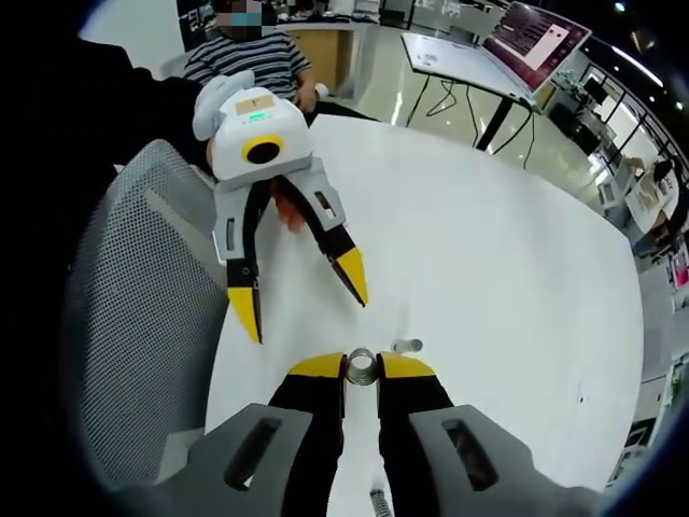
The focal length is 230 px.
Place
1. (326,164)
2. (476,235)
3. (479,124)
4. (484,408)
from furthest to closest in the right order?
(479,124), (326,164), (476,235), (484,408)

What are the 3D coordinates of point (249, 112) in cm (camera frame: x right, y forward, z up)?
(-6.2, 10.6, 8.5)

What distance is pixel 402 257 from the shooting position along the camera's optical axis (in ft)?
0.90

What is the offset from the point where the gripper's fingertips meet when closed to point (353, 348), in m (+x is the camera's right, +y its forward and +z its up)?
(-0.004, 0.100, -0.036)

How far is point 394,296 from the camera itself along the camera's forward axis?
0.831 feet

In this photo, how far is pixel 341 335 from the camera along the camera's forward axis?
23.1cm

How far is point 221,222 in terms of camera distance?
0.515 ft

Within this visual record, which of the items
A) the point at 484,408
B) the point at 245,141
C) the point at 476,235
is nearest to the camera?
the point at 245,141

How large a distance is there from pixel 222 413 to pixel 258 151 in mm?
263

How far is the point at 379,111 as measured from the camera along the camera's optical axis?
1631 millimetres

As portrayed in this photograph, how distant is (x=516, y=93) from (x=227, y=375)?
0.63 m

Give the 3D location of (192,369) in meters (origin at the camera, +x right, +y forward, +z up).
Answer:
(-0.200, 0.203, -0.143)

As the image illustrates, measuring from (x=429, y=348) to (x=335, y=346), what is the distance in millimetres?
103

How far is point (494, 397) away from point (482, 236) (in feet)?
0.75

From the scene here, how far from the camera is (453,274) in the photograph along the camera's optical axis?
0.27 m

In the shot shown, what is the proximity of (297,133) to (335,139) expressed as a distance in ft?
0.88

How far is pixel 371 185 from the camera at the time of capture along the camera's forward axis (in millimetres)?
321

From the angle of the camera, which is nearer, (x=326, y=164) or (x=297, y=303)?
(x=297, y=303)

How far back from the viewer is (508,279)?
0.27 metres

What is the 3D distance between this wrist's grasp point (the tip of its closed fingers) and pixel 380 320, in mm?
118

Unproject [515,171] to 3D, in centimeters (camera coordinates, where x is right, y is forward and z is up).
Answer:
(35.0, 37.9, 18.0)

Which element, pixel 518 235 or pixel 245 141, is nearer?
pixel 245 141

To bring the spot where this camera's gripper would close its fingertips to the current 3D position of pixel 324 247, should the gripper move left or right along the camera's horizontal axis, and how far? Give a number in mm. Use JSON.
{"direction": "left", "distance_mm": 28}

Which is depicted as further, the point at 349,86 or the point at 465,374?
the point at 349,86

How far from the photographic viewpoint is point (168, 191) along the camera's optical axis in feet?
0.54

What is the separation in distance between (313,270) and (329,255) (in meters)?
0.08

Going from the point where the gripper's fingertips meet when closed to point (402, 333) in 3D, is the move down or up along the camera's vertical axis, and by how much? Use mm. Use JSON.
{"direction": "down", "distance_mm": 24}
